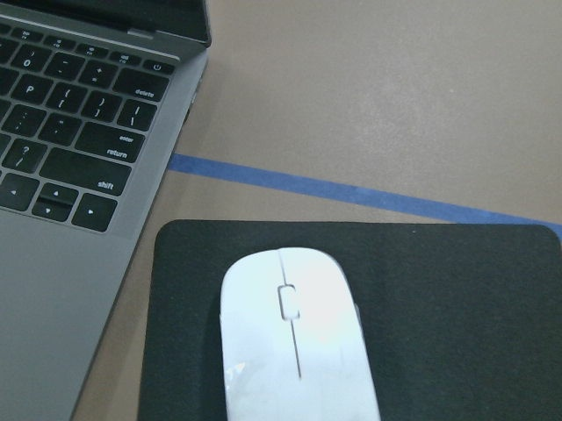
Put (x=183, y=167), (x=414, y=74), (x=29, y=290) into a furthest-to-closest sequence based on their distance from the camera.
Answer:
1. (x=414, y=74)
2. (x=183, y=167)
3. (x=29, y=290)

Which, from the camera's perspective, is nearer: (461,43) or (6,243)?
(6,243)

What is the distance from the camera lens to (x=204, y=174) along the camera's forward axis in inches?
8.30

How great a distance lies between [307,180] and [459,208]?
8.1 centimetres

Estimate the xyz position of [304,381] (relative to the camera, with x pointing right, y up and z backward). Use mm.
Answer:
(9, -63, -150)

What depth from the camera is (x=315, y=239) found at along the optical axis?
20.3 centimetres

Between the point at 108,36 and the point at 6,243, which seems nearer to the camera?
the point at 6,243

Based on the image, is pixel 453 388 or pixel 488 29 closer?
pixel 453 388

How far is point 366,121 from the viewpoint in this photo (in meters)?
0.23

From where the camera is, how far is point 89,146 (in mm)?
203

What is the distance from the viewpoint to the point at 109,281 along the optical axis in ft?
0.60

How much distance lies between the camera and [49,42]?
223 millimetres

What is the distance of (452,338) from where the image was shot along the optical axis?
7.53 inches

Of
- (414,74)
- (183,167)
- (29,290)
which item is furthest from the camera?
(414,74)

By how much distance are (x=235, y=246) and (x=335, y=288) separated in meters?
0.06

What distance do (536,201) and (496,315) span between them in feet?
0.23

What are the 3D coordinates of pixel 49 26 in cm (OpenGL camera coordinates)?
(-12.9, 10.4, -22.7)

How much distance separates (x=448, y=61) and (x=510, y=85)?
4.0cm

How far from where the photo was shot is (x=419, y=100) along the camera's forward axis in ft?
0.78

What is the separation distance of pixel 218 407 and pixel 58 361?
7.0 cm

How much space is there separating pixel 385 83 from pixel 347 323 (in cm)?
14.7

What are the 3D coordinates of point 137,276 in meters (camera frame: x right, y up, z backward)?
(-0.067, -0.030, -0.190)

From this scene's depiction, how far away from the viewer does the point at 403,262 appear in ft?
0.66
